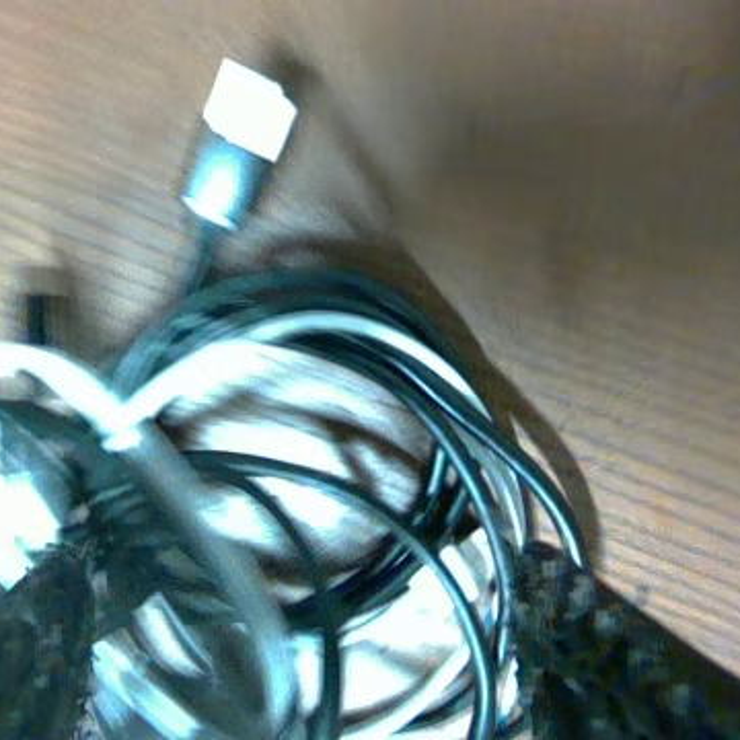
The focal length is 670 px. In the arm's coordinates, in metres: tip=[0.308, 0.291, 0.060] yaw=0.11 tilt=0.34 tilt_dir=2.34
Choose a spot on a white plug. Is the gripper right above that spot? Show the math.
White plug: pixel (245, 126)
Where the gripper would land: (341, 485)
Gap right in the picture ~ -0.022 m
Gap up in the picture ~ 0.077 m
Picture right, in the arm's axes = (cos(yaw), sin(yaw)) = (cos(0.11), sin(0.11)) = (0.994, 0.110)
Picture up, in the arm's axes = (-sin(yaw), cos(yaw)) = (-0.110, 0.994)
Move = gap right * picture right + gap up * picture up = -0.022 * (0.994, 0.110) + 0.077 * (-0.110, 0.994) = (-0.030, 0.074) m
Goal = tip + move = (0.308, 0.291) + (-0.030, 0.074) = (0.278, 0.365) m
Distance to move = sqrt((-0.030)**2 + 0.074**2) = 0.080 m
Lined up (within 0.02 m)? 0.080 >= 0.02, so no
